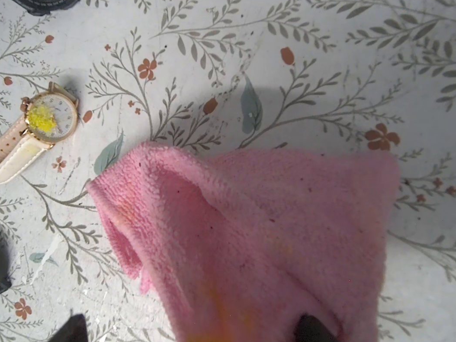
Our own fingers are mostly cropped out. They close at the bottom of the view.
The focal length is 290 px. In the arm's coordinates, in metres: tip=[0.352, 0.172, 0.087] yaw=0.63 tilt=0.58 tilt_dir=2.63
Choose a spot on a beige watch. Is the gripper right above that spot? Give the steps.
Beige watch: pixel (46, 124)
Going straight down, the gripper lands at: (233, 267)
Offset right in the image ≈ -0.116 m
Offset up in the image ≈ 0.080 m
Image right, in the arm's axes = (cos(yaw), sin(yaw)) = (cos(0.63), sin(0.63)) = (0.808, 0.589)
Image up, in the arm's axes = (-sin(yaw), cos(yaw)) = (-0.589, 0.808)
Move = offset right * image right + offset up * image up = -0.116 * (0.808, 0.589) + 0.080 * (-0.589, 0.808) = (-0.141, -0.004) m
Target = tip + move = (0.352, 0.172) + (-0.141, -0.004) = (0.211, 0.168) m
Length of the move = sqrt((-0.141)^2 + (-0.004)^2) = 0.141 m
Lined up (within 0.02 m)? 0.141 >= 0.02, so no
